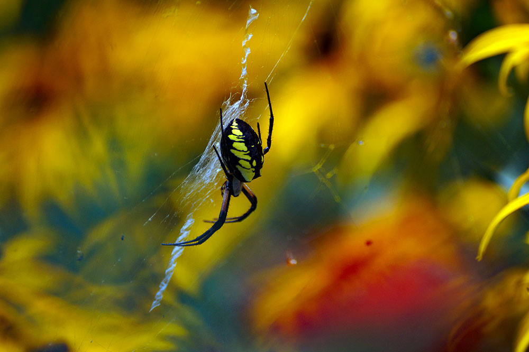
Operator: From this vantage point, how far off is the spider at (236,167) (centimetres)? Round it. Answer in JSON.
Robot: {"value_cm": 18}
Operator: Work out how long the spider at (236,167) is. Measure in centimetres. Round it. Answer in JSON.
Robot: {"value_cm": 4}
